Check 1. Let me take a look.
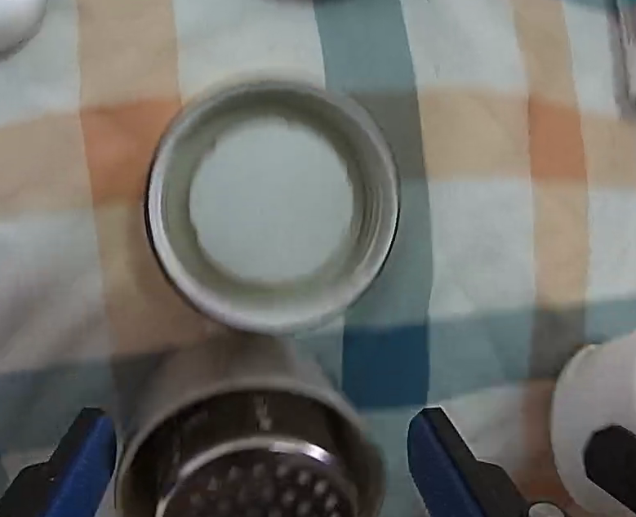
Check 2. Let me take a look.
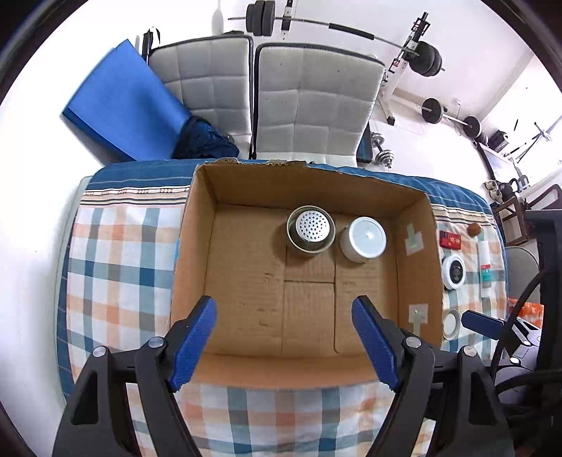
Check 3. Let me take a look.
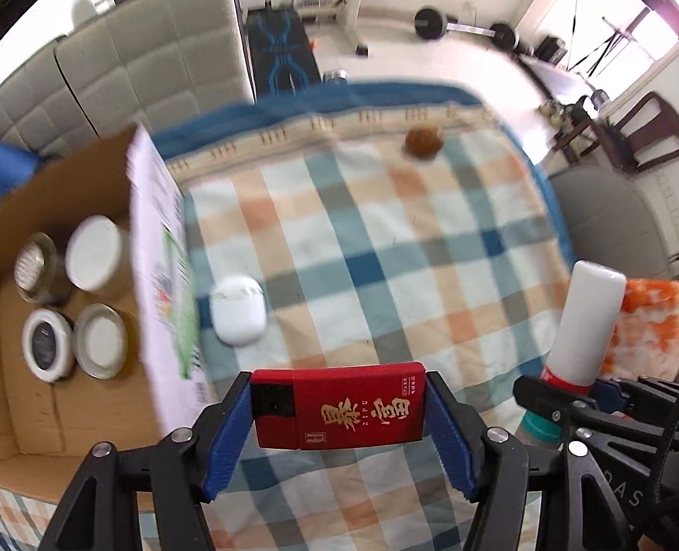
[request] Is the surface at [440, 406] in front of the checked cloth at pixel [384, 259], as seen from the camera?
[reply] Yes.
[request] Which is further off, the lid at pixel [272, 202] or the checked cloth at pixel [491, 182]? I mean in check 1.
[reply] checked cloth
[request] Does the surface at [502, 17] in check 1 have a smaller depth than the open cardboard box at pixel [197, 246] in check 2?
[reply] Yes.
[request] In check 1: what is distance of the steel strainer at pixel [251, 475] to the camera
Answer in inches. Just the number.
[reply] 3.3
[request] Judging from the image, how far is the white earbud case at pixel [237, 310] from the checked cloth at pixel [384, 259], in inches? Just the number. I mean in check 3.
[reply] 5.4
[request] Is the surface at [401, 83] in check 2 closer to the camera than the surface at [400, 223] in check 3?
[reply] No.
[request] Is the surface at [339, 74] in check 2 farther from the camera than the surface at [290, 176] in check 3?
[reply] Yes.
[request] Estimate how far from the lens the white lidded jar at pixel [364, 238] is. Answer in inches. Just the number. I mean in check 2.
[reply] 12.1
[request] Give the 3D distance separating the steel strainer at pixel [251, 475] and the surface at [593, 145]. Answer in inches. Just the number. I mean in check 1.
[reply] 7.1
